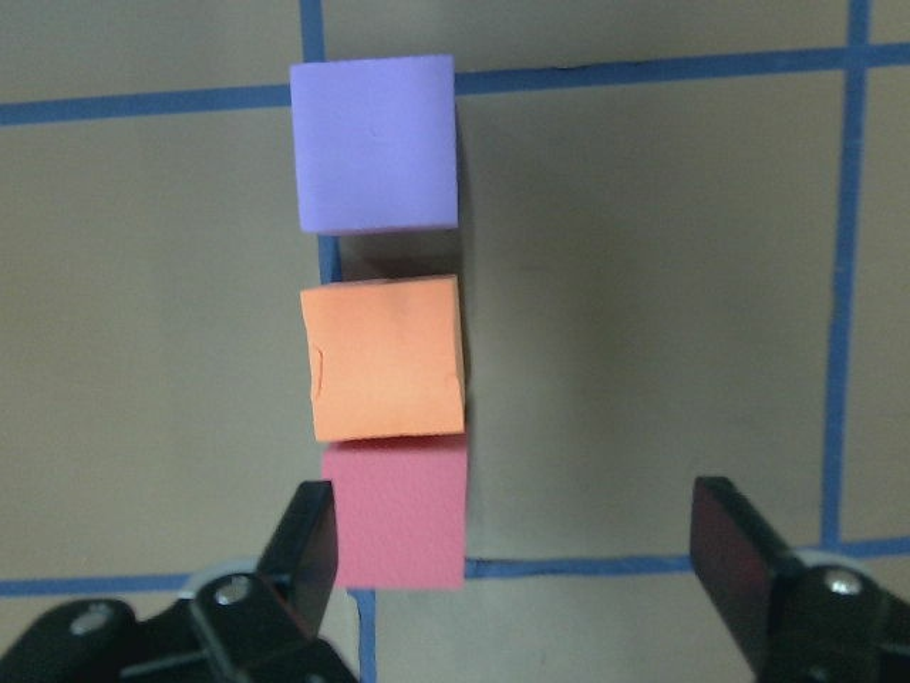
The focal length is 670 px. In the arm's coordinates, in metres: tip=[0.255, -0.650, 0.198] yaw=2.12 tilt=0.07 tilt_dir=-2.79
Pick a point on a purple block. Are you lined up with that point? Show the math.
Purple block: pixel (374, 120)
Going straight down, the gripper lands at: (493, 372)
Gap right in the picture ≈ -0.045 m
Gap up in the picture ≈ 0.107 m
Picture right, in the arm's axes = (cos(yaw), sin(yaw)) = (cos(2.12), sin(2.12)) = (-0.522, 0.853)
Picture up, in the arm's axes = (-sin(yaw), cos(yaw)) = (-0.853, -0.522)
Move = gap right × picture right + gap up × picture up = -0.045 × (-0.522, 0.853) + 0.107 × (-0.853, -0.522) = (-0.068, -0.094) m
New position = tip + move = (0.255, -0.650) + (-0.068, -0.094) = (0.187, -0.744) m
Distance to move = √((-0.068)² + (-0.094)²) = 0.116 m
Lined up (within 0.02 m)? 0.116 ≥ 0.02, so no
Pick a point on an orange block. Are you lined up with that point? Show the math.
Orange block: pixel (384, 337)
Going straight down, the gripper lands at: (493, 372)
Gap right in the picture ≈ -0.044 m
Gap up in the picture ≈ 0.026 m
Picture right, in the arm's axes = (cos(yaw), sin(yaw)) = (cos(2.12), sin(2.12)) = (-0.522, 0.853)
Picture up, in the arm's axes = (-sin(yaw), cos(yaw)) = (-0.853, -0.522)
Move = gap right × picture right + gap up × picture up = -0.044 × (-0.522, 0.853) + 0.026 × (-0.853, -0.522) = (0.001, -0.051) m
New position = tip + move = (0.255, -0.650) + (0.001, -0.051) = (0.256, -0.701) m
Distance to move = √(0.001² + (-0.051)²) = 0.051 m
Lined up (within 0.02 m)? 0.051 ≥ 0.02, so no
